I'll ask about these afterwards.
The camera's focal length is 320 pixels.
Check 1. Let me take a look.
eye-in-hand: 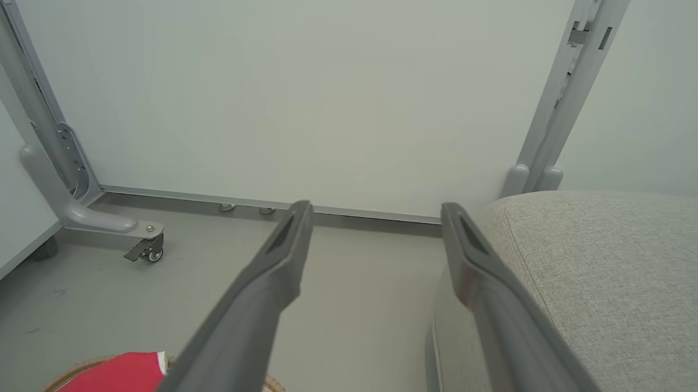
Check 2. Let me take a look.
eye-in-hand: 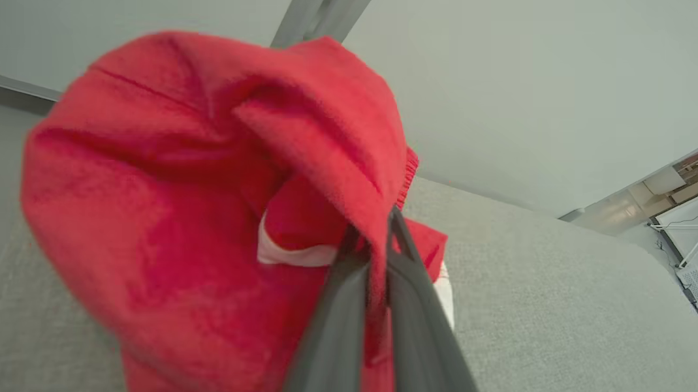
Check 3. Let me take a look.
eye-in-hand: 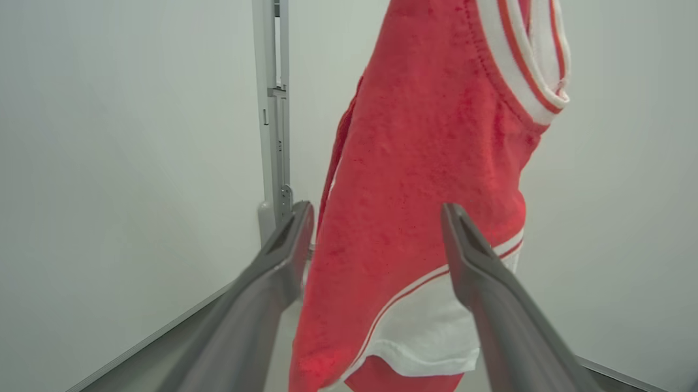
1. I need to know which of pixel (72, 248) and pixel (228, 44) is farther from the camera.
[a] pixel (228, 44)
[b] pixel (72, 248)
[a]
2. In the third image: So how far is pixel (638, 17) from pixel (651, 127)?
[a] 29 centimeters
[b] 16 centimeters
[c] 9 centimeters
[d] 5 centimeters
[b]
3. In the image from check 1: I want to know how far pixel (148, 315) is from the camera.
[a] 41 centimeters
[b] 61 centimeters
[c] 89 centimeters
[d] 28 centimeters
[b]
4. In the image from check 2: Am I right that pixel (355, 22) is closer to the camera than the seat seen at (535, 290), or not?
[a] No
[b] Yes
[a]
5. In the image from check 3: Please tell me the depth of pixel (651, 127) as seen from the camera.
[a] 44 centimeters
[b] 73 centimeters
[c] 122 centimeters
[a]
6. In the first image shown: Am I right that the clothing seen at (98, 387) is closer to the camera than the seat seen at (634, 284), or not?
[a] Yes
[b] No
[b]
